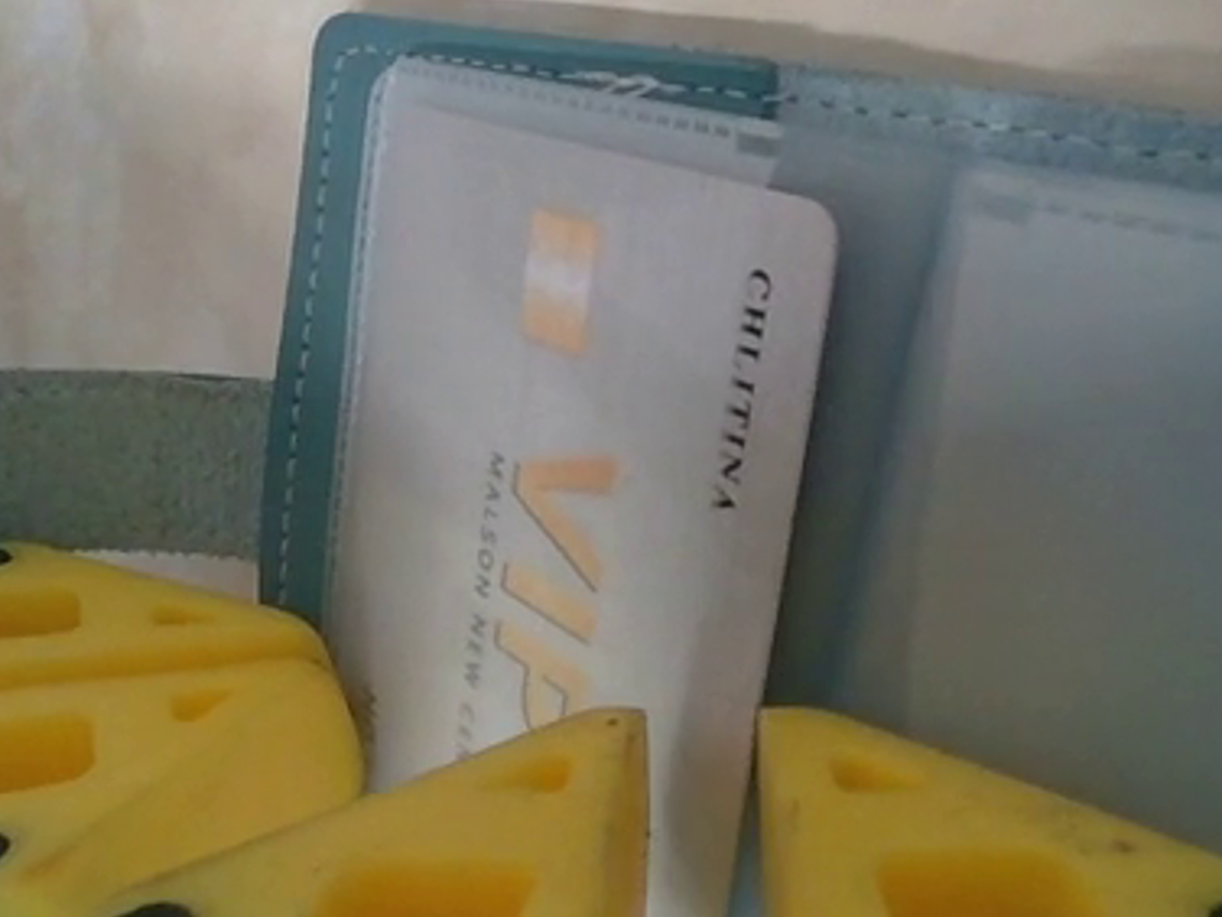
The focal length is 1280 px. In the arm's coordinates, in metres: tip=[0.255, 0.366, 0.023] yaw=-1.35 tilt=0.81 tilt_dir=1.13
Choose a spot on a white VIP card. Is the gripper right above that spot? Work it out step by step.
White VIP card: pixel (586, 362)
Going straight down, the gripper lands at: (722, 764)
Gap right in the image ≈ -0.014 m
Gap up in the image ≈ 0.030 m
Image right, in the arm's axes = (cos(yaw), sin(yaw)) = (cos(-1.35), sin(-1.35)) = (0.219, -0.976)
Image up, in the arm's axes = (-sin(yaw), cos(yaw)) = (0.976, 0.219)
Move = gap right · image right + gap up · image up = -0.014 · (0.219, -0.976) + 0.030 · (0.976, 0.219) = (0.026, 0.020) m
Goal = tip + move = (0.255, 0.366) + (0.026, 0.020) = (0.281, 0.386) m
Distance to move = √(0.026² + 0.020²) = 0.033 m
Lined up (within 0.02 m)? 0.033 ≥ 0.02, so no
